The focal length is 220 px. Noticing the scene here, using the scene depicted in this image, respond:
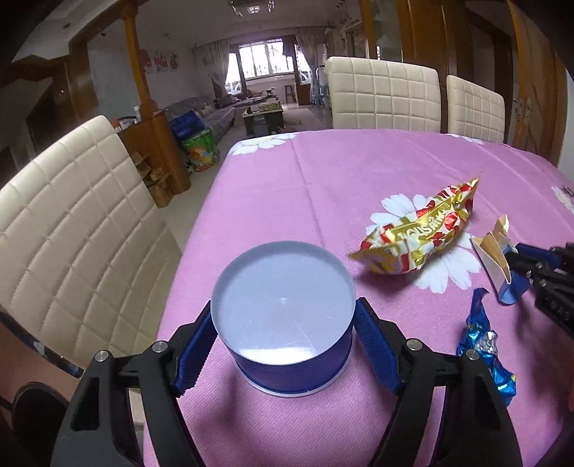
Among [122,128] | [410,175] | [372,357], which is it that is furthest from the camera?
[122,128]

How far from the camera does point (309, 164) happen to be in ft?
1.05

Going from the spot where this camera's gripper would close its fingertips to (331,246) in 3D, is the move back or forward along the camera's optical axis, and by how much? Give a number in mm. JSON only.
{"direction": "forward", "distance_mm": 62}

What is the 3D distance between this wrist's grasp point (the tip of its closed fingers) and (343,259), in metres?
0.07

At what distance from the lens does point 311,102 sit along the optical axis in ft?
14.87

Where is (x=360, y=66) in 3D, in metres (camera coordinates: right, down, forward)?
(0.216, -0.526, 0.469)

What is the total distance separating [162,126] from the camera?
1574mm

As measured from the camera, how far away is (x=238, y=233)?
224 millimetres

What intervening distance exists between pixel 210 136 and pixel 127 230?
2.35m

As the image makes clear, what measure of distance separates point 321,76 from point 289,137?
506.2 centimetres

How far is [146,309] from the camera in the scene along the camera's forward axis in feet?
1.26

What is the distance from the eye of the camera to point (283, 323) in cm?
9.4

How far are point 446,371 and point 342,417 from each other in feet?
0.23

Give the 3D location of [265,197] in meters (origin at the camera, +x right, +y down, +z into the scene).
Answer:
(-0.027, -0.057, 0.266)

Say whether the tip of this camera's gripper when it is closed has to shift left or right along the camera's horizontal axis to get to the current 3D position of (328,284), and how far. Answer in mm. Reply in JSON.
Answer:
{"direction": "right", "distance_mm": 21}

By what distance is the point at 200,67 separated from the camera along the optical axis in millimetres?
3757

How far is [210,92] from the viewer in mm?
4242

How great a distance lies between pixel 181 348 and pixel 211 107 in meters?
5.24

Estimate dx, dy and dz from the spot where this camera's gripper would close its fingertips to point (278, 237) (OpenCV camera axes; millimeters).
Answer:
(-8, -41, 79)

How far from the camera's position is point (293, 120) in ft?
11.07

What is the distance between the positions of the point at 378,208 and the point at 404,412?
21.1 centimetres

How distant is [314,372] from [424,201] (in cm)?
22.9

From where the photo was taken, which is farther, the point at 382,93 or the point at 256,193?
the point at 382,93

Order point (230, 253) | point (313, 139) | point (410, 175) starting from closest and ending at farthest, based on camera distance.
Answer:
1. point (230, 253)
2. point (410, 175)
3. point (313, 139)

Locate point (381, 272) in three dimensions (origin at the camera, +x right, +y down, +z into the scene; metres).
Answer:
(0.066, 0.019, 0.144)

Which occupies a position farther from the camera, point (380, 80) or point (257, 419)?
point (380, 80)

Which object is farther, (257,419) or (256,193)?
(256,193)
